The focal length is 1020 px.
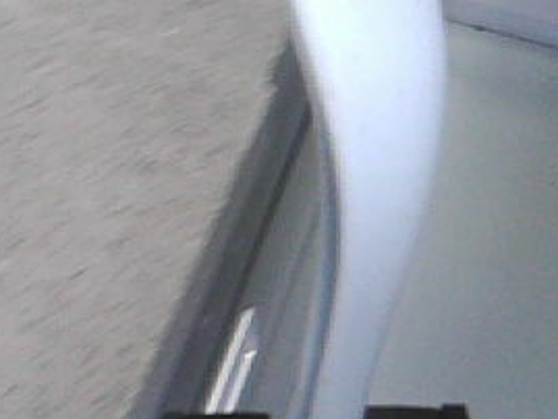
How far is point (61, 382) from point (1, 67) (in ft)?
0.47

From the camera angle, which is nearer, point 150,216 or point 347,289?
point 347,289

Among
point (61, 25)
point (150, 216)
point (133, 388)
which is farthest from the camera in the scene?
point (61, 25)

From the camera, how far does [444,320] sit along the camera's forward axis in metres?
1.14

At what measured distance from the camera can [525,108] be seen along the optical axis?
1.37 meters

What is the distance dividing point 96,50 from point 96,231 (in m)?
0.09

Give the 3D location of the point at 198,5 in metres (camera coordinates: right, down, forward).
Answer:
(-0.035, -0.088, 0.447)

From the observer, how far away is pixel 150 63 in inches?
16.92

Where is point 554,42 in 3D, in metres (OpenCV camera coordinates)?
(0.379, -0.229, 1.402)

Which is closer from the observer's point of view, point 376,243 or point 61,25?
point 376,243

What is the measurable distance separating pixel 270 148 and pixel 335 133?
32.3 cm

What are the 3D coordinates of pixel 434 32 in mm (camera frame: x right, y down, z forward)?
(15, -17, 100)

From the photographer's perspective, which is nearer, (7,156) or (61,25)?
(7,156)

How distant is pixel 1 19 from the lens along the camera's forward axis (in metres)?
0.44

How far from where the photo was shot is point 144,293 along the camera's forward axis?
37.4cm

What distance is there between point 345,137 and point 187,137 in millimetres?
317

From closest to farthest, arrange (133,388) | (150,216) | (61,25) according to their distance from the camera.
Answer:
(133,388) → (150,216) → (61,25)

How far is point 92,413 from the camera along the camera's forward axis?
351 mm

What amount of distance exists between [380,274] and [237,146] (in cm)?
31.4

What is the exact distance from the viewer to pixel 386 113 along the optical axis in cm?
9.9

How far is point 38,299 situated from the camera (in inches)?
14.62

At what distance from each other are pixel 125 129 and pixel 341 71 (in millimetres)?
322

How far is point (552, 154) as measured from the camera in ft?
4.24
